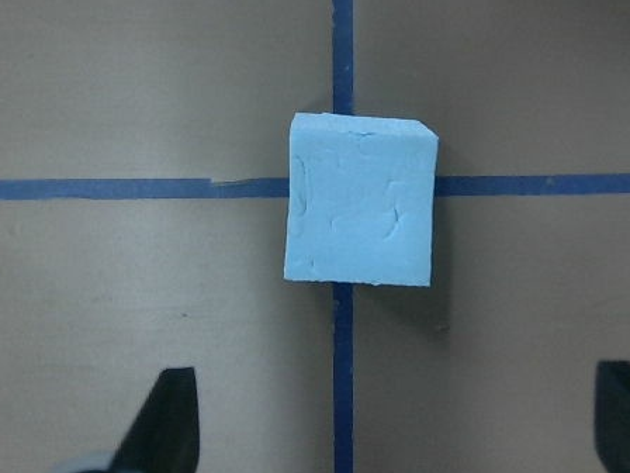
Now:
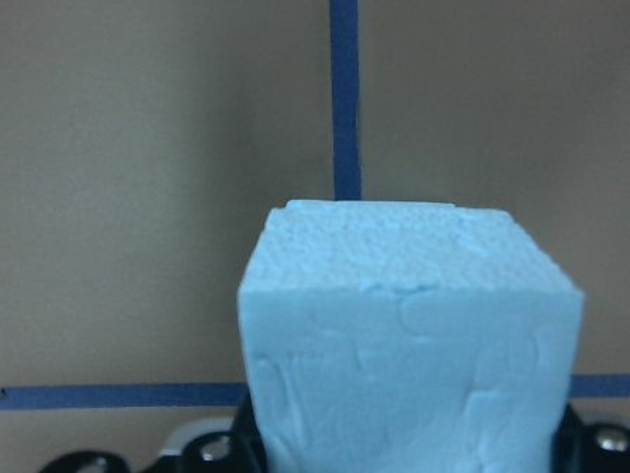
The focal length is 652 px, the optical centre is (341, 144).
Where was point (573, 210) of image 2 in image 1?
out of view
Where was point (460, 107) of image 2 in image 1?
out of view
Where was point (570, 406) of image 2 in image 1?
on the gripper
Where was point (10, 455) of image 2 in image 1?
[545, 236]
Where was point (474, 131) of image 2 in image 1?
out of view
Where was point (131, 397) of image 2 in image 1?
out of view
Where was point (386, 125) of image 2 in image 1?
out of view
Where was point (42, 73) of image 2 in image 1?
out of view
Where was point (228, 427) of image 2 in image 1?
on the gripper
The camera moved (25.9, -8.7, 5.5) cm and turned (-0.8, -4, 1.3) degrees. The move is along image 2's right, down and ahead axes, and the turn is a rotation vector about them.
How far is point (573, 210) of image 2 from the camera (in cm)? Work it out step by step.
In image 1: out of view, so can't triangulate
Depth by eye ≈ 23.8 cm
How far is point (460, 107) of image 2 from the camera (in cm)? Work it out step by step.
In image 1: out of view, so can't triangulate
Depth by eye ≈ 23.3 cm
